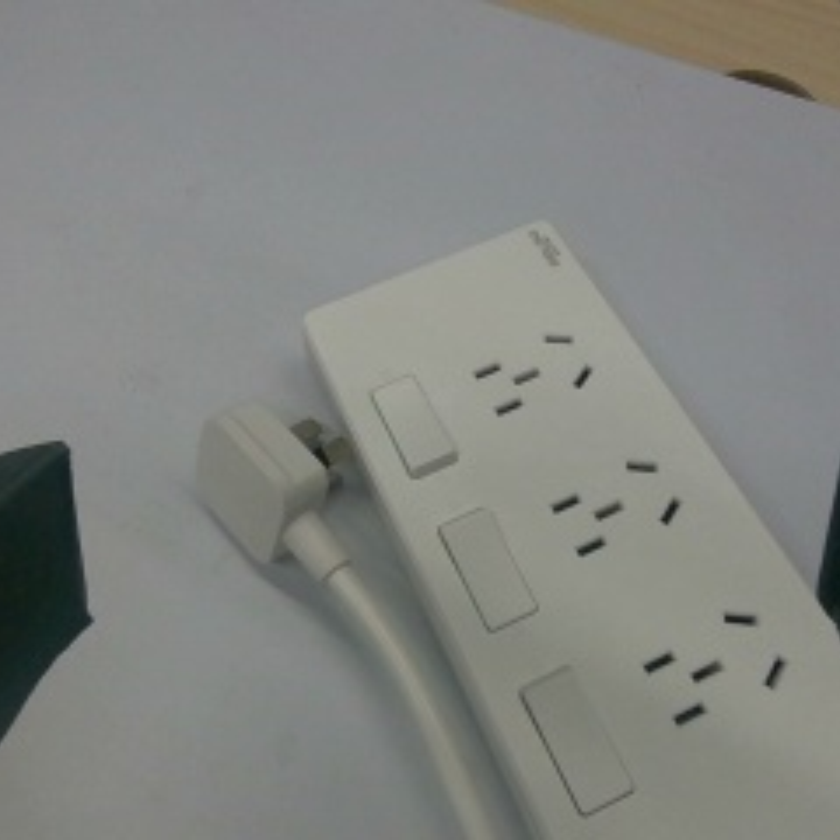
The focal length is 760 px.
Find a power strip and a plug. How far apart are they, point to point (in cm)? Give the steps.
Power strip: pixel (684, 712), depth ≈ 17.4 cm
Plug: pixel (267, 477), depth ≈ 19.2 cm
Offset across the image ≈ 11.1 cm
Depth offset = 19.2 - 17.4 = 1.8 cm
Distance = sqrt(offset across the image^2 + depth offset^2) = sqrt(11.1^2 + 1.8^2) = 11.2 cm
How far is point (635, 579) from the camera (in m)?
0.188
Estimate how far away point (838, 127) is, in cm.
28.0
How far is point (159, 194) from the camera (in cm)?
28.6
